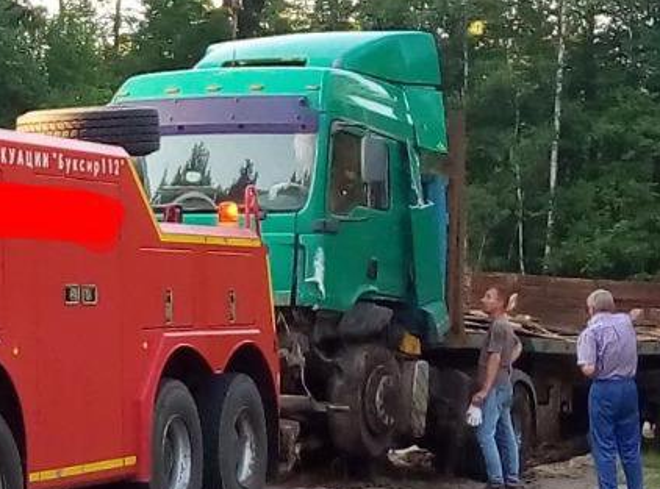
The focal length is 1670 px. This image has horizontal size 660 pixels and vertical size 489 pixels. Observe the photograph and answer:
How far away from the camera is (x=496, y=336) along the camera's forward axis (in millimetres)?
14428

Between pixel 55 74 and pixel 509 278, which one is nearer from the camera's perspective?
pixel 509 278

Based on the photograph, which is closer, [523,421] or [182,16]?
[523,421]

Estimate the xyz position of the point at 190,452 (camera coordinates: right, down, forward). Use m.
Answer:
(-0.93, 1.38, 11.03)

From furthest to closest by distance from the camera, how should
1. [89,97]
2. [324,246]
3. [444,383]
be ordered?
[89,97]
[444,383]
[324,246]

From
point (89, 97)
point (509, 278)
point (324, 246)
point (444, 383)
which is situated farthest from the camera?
point (89, 97)

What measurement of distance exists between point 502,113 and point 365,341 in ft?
98.8

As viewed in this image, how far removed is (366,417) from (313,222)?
1756 mm

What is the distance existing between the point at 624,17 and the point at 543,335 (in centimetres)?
2944

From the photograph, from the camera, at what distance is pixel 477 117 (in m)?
43.7

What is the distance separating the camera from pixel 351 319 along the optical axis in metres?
13.6

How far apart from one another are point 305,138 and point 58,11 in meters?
34.2

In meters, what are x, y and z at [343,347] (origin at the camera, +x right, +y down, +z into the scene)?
(0.11, 0.85, 13.75)

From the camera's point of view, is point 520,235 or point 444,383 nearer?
point 444,383

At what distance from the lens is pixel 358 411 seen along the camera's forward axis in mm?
13502

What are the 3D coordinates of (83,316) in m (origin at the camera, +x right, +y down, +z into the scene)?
(-1.41, 0.41, 9.53)

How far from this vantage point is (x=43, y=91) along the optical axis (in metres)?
39.4

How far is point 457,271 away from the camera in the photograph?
1523 centimetres

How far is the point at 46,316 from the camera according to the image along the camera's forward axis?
9149 millimetres

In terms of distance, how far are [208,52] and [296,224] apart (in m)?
2.97

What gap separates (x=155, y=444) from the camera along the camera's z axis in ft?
34.1

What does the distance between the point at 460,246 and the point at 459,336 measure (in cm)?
86

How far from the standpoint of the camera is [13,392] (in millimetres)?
8837
